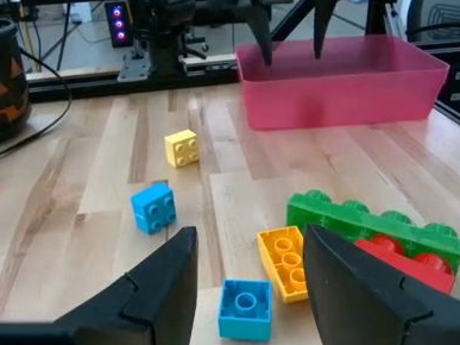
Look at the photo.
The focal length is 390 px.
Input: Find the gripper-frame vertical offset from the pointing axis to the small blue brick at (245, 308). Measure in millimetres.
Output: down: 102 millimetres
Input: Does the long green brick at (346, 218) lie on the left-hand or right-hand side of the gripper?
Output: right
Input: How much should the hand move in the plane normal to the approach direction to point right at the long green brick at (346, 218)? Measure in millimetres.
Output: right: 85 millimetres, then down: 74 millimetres
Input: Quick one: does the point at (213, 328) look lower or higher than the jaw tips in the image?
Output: lower
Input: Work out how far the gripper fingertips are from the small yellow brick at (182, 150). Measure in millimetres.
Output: approximately 320 millimetres
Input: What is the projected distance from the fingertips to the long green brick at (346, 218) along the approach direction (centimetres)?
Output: approximately 16.2 centimetres
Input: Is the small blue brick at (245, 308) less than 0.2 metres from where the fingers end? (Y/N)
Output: Y
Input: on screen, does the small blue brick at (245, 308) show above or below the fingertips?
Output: below
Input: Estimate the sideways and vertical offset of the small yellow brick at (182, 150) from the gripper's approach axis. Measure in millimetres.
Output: left: 51 millimetres, then down: 65 millimetres
